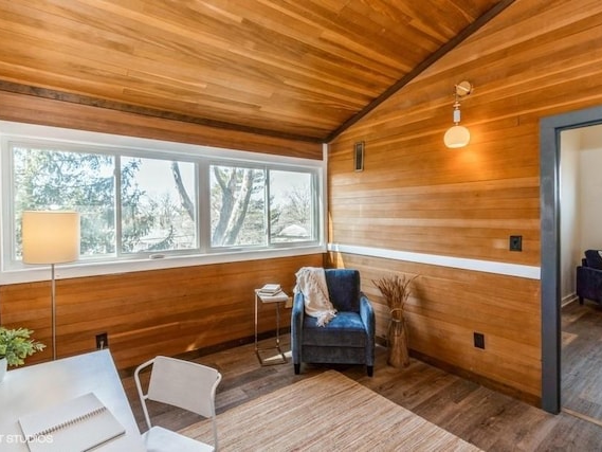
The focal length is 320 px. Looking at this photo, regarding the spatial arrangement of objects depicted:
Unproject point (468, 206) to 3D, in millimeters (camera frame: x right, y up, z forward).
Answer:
(1421, 161, 2766)

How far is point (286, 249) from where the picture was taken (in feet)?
12.9

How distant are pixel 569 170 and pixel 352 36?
13.4 ft

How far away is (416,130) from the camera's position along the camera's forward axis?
10.3 feet

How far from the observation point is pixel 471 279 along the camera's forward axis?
9.08ft

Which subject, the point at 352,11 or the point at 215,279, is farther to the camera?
the point at 215,279

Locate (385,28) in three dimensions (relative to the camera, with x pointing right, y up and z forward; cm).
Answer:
(66, 155, 255)

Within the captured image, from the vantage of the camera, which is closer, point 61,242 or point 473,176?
point 61,242

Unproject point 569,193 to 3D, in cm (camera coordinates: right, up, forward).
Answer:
(389, 47, 471)

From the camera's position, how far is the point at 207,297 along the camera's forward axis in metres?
3.33

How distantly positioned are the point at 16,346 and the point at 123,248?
5.18ft

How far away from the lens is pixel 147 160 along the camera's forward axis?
307 cm

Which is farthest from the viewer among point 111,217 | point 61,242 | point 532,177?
point 111,217

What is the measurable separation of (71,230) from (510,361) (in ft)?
10.8

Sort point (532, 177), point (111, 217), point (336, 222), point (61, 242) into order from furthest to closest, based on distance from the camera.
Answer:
point (336, 222) → point (111, 217) → point (532, 177) → point (61, 242)

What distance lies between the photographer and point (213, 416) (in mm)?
1370

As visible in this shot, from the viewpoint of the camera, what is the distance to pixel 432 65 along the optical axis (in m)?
2.99

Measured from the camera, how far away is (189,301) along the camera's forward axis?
127 inches

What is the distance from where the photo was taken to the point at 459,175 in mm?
2823

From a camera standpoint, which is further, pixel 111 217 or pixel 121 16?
pixel 111 217

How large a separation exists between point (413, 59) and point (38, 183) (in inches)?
132

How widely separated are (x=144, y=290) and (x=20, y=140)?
151 centimetres

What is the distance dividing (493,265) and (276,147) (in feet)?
8.28
